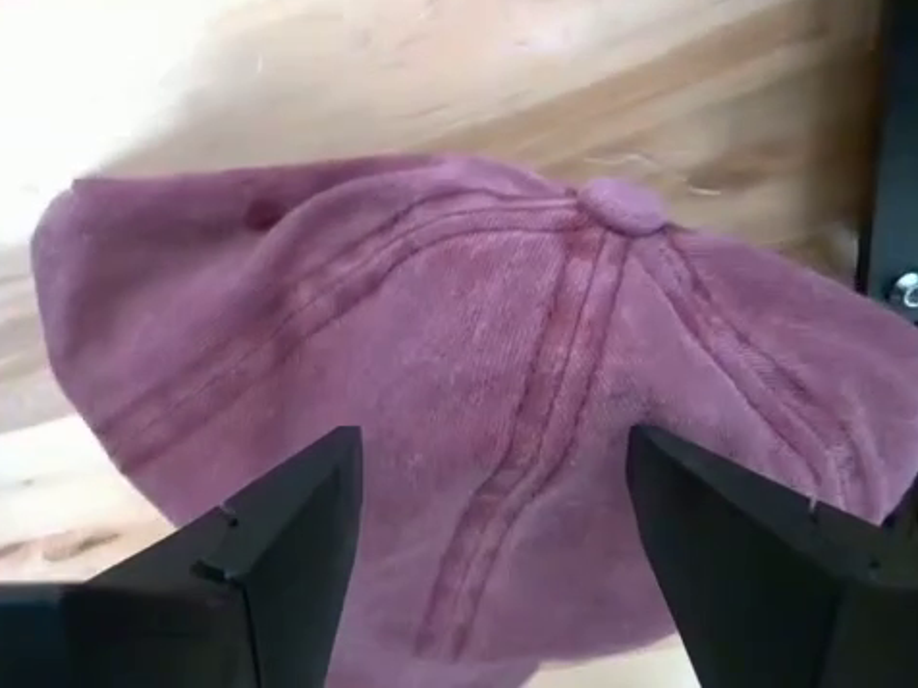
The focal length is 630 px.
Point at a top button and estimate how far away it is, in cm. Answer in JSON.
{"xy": [625, 207], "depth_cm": 12.5}
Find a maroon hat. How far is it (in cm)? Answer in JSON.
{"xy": [463, 305], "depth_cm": 12.3}
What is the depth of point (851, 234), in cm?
16.5
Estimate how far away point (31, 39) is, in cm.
13.3
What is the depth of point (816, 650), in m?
0.062
